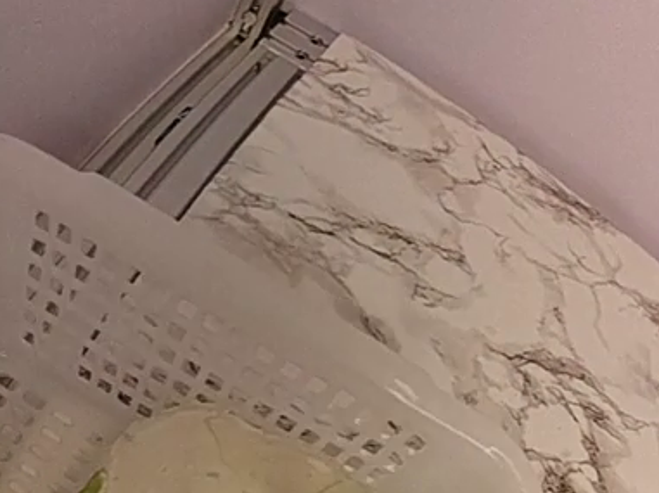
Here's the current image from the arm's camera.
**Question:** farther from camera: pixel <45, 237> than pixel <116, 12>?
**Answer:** no

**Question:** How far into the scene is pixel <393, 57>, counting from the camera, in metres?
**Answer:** 0.493 m

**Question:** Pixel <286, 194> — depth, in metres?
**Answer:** 0.356 m

